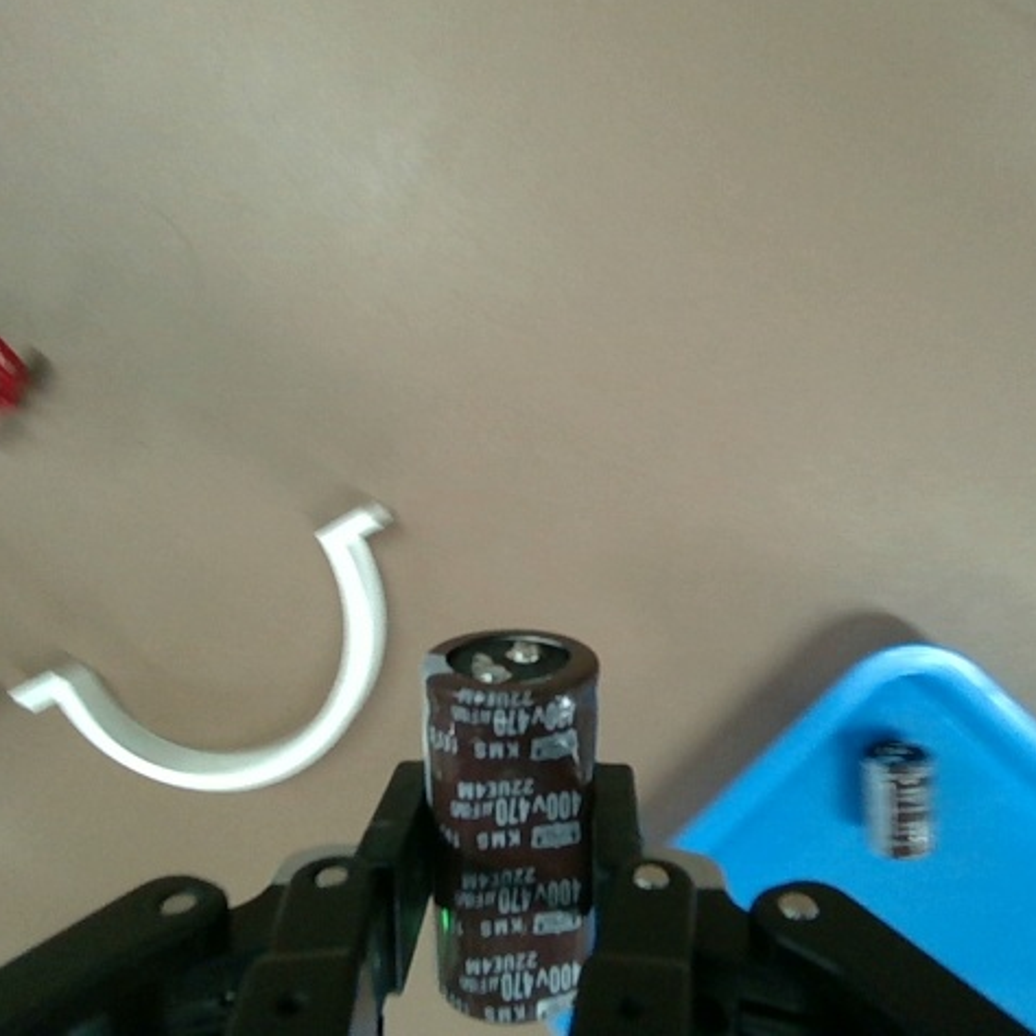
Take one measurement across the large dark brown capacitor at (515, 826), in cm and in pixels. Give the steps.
Physical span: about 2.4 cm
Edge pixels: (438, 826), (589, 826)
Span in pixels = 589 - 438 = 151 px
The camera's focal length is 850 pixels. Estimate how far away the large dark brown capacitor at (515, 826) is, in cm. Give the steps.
Distance = focal length * physical span / span in pixels = 850 * 2.4 / 151 = 13.5 cm
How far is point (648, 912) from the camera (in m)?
0.109
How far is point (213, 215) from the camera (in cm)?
38.5
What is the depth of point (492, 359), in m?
0.387
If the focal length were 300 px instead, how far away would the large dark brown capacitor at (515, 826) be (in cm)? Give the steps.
Distance = focal length * physical span / span in pixels = 300 * 2.4 / 151 = 4.8 cm
